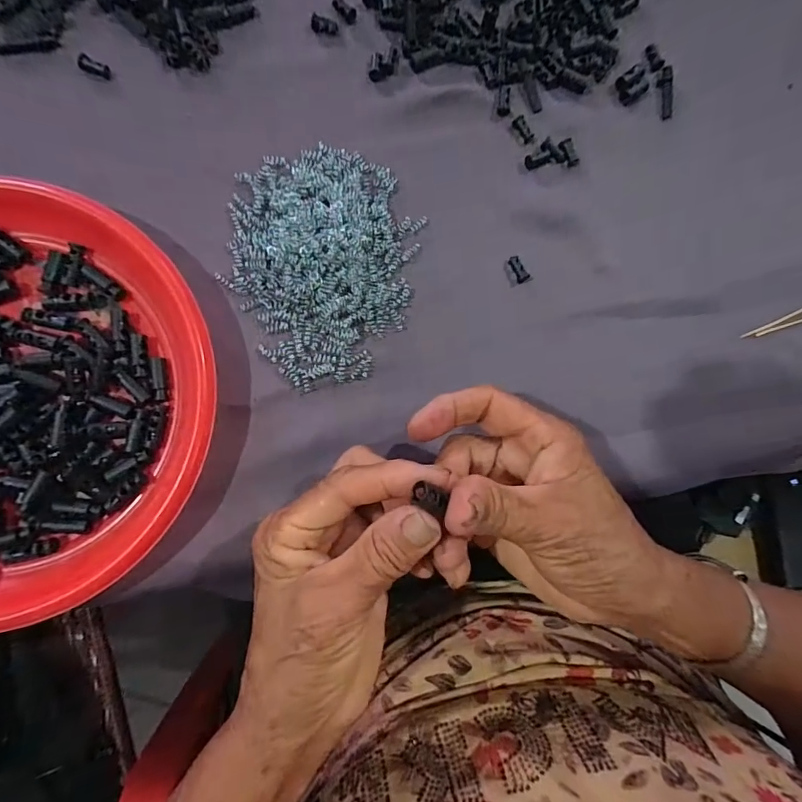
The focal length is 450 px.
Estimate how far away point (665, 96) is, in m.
0.303
